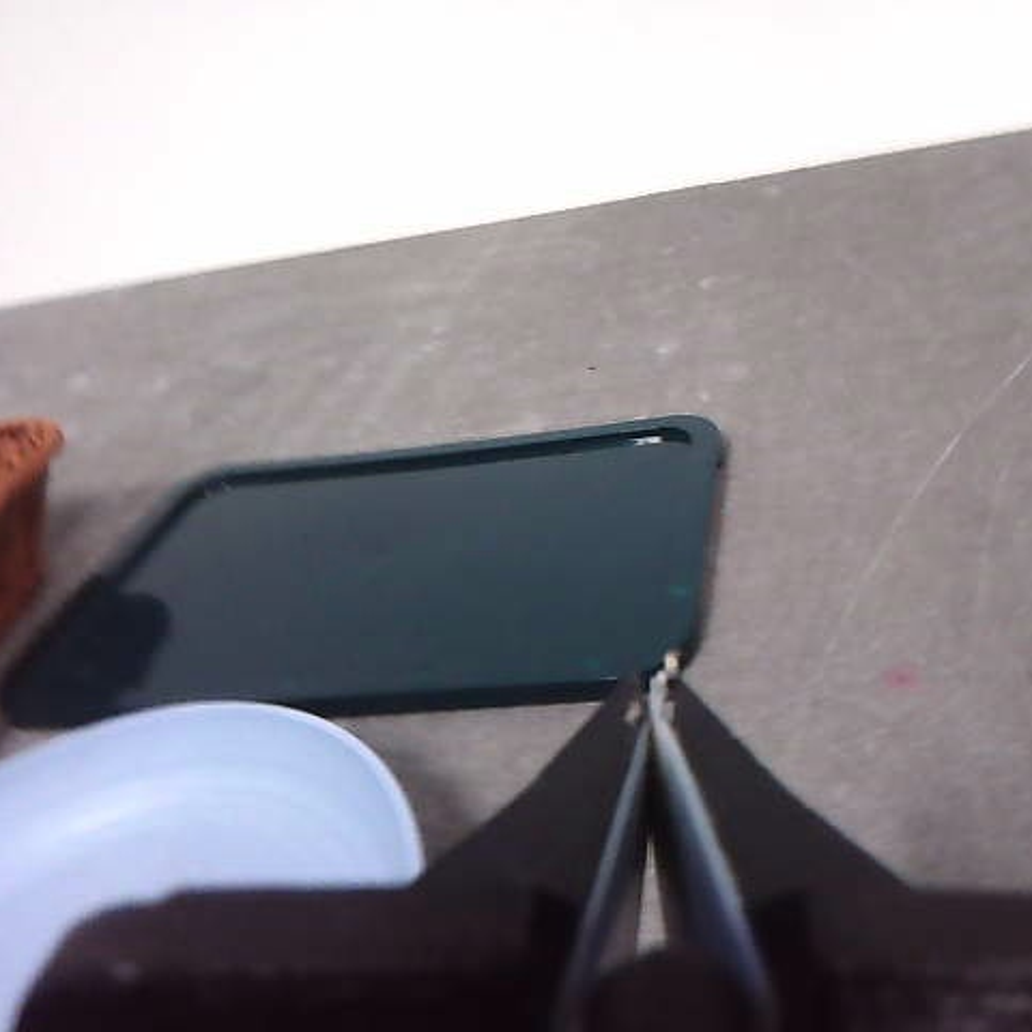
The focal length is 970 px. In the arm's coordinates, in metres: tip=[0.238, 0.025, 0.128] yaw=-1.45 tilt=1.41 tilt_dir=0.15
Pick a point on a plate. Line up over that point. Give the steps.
Plate: pixel (164, 809)
Where the gripper would land: below the picture
Gap right in the picture ≈ -0.175 m
Gap up in the picture ≈ 0.123 m
Picture right, in the arm's axes = (cos(yaw), sin(yaw)) = (cos(-1.45), sin(-1.45)) = (0.121, -0.993)
Picture up, in the arm's axes = (-sin(yaw), cos(yaw)) = (0.993, 0.121)
Move = gap right * picture right + gap up * picture up = -0.175 * (0.121, -0.993) + 0.123 * (0.993, 0.121) = (0.101, 0.189) m
Target = tip + move = (0.238, 0.025) + (0.101, 0.189) = (0.339, 0.214) m
Distance to move = sqrt(0.101^2 + 0.189^2) = 0.214 m
Already lined up (within 0.02 m)? 0.214 >= 0.02, so no
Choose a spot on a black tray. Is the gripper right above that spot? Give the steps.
Black tray: pixel (398, 566)
Where the gripper would land: below the picture
Gap right in the picture ≈ -0.120 m
Gap up in the picture ≈ 0.225 m
Picture right, in the arm's axes = (cos(yaw), sin(yaw)) = (cos(-1.45), sin(-1.45)) = (0.121, -0.993)
Picture up, in the arm's axes = (-sin(yaw), cos(yaw)) = (0.993, 0.121)
Move = gap right * picture right + gap up * picture up = -0.120 * (0.121, -0.993) + 0.225 * (0.993, 0.121) = (0.209, 0.146) m
Target = tip + move = (0.238, 0.025) + (0.209, 0.146) = (0.447, 0.171) m
Distance to move = sqrt(0.209^2 + 0.146^2) = 0.255 m
Lined up (within 0.02 m)? 0.255 >= 0.02, so no
